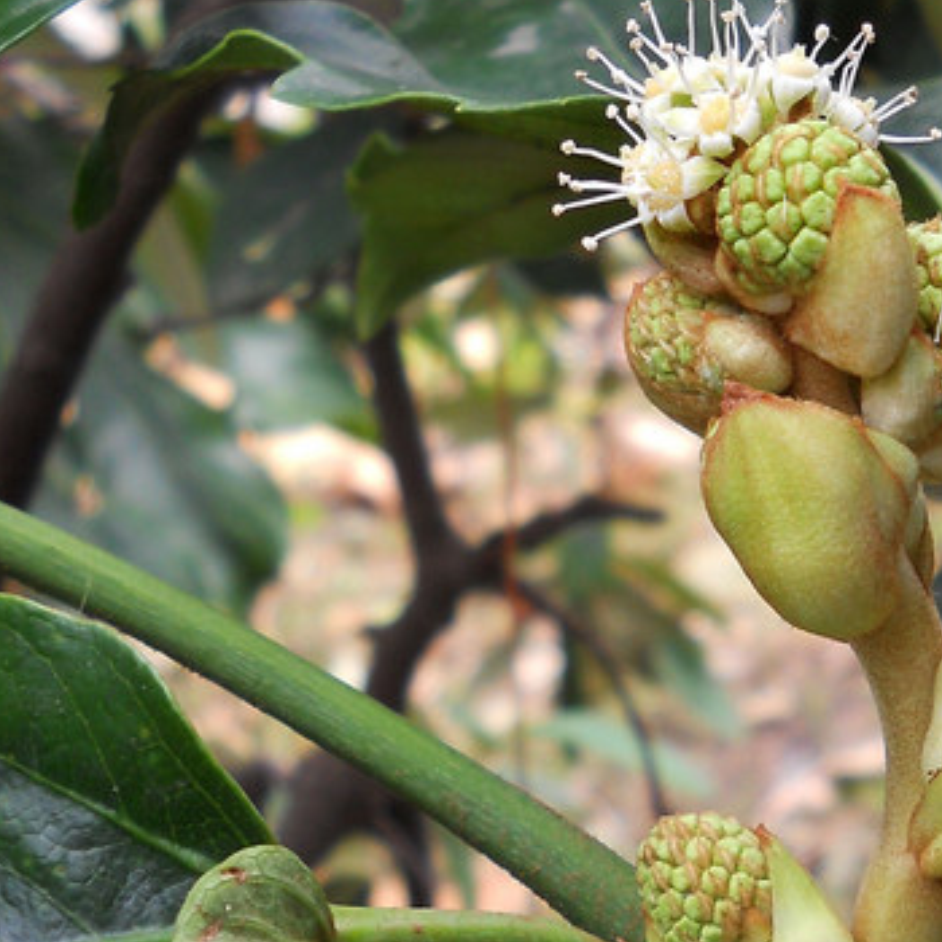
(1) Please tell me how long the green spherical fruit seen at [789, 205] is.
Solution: 0.018 m.
